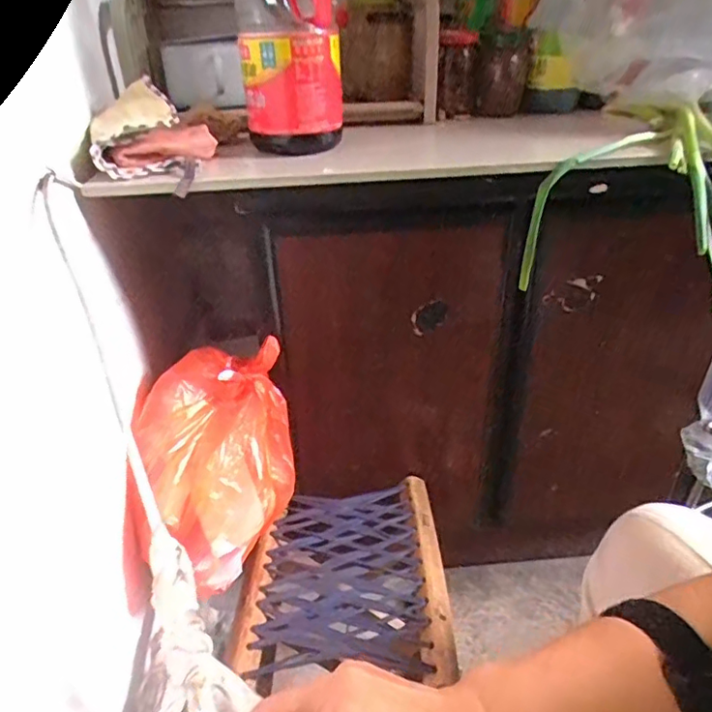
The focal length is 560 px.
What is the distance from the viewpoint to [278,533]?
0.75 meters

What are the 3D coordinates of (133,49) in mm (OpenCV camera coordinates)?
(-284, -392, 721)

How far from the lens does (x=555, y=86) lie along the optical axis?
0.80 meters

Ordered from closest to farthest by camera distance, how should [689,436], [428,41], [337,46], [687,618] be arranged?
[687,618] < [337,46] < [428,41] < [689,436]

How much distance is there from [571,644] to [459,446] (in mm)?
608

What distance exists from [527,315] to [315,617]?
452mm

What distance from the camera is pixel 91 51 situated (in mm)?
650

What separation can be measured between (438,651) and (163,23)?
37.85 inches

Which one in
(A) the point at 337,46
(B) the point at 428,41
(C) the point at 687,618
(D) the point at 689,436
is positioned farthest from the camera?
(D) the point at 689,436

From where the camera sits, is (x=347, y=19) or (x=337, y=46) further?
(x=347, y=19)

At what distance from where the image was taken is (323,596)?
2.220ft

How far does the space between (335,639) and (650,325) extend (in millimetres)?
539

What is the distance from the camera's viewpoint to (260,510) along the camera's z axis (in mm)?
645

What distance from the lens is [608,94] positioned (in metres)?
0.78

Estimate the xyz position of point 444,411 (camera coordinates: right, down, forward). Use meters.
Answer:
(0.136, 0.086, 0.865)

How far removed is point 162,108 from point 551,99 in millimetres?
551

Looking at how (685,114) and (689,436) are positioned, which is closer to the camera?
(685,114)

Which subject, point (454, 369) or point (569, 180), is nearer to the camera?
point (569, 180)

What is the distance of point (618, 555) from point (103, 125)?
26.10 inches

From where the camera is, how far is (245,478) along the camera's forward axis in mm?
641

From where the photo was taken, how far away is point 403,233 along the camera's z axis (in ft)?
2.15

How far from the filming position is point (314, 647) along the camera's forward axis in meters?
0.62

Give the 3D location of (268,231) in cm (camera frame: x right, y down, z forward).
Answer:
(-9.9, -14.1, 63.9)
